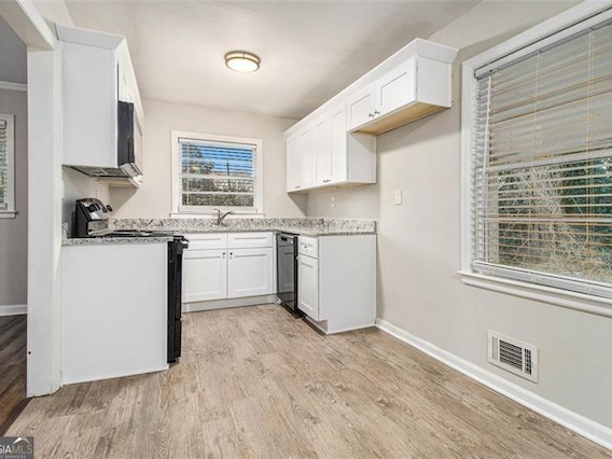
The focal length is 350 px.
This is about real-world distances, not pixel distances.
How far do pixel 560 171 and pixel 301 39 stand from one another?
2028 millimetres

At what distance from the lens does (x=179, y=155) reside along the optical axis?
4.35m

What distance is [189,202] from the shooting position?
4.44 meters

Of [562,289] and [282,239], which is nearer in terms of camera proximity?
[562,289]

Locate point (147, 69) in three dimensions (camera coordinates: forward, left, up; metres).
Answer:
(3.31, 1.50, 1.51)

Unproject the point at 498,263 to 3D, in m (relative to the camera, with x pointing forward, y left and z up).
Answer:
(2.20, -1.23, -0.22)

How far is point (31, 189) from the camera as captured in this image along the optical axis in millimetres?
2028

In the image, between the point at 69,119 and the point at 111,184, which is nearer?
the point at 69,119

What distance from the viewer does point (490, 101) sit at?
7.23ft

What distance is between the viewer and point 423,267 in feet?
8.95

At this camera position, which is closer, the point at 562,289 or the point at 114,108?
the point at 562,289

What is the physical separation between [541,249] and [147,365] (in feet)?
8.38

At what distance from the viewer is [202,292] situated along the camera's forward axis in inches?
151

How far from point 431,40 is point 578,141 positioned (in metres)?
1.43

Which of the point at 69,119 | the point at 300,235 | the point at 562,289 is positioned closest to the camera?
the point at 562,289

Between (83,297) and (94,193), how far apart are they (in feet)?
4.45

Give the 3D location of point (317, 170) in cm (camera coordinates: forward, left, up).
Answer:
(386, -13, 65)

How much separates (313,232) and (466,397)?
1867 millimetres

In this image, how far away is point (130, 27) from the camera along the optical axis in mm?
2617

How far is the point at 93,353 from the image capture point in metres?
2.23

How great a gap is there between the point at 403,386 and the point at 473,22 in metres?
2.42

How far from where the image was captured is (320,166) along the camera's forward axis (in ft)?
12.4

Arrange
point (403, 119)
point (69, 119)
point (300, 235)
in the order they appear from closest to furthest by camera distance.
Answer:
point (69, 119) < point (403, 119) < point (300, 235)
